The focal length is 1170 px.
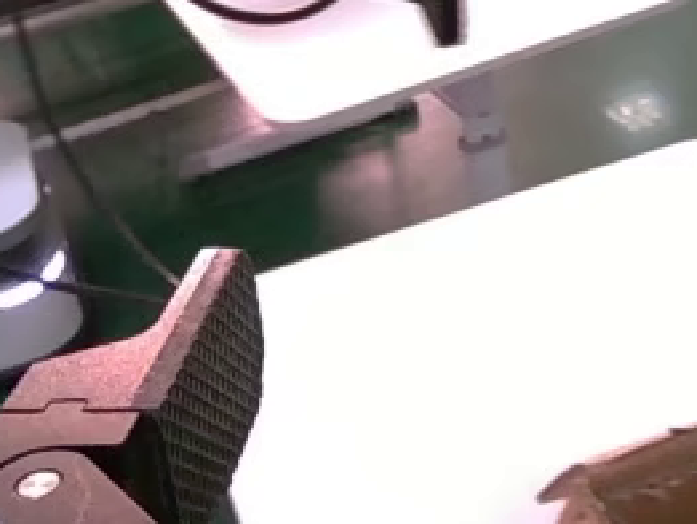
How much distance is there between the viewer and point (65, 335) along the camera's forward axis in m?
1.97

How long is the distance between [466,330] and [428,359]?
0.147 feet

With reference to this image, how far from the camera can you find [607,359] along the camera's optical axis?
91.3 centimetres

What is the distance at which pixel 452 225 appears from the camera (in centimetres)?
110.0

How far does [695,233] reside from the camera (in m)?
1.03

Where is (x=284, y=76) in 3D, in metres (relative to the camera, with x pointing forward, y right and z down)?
(1.404, -0.071, -0.220)

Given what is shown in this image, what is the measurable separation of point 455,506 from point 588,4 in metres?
0.82

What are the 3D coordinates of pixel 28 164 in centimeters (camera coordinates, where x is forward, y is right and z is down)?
(198.6, -50.5, -15.9)

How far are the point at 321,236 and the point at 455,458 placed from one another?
1332 mm

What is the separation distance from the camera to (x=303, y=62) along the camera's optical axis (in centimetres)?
142.4

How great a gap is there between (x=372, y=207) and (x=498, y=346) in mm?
1288

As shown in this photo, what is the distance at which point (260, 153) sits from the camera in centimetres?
243.1

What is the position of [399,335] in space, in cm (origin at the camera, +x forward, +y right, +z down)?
(98.3, 4.5, 6.1)

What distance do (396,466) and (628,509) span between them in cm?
40.3

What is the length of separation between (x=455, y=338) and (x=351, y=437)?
0.13 metres

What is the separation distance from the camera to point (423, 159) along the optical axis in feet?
7.68

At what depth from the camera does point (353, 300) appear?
3.382ft

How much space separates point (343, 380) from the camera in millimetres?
949
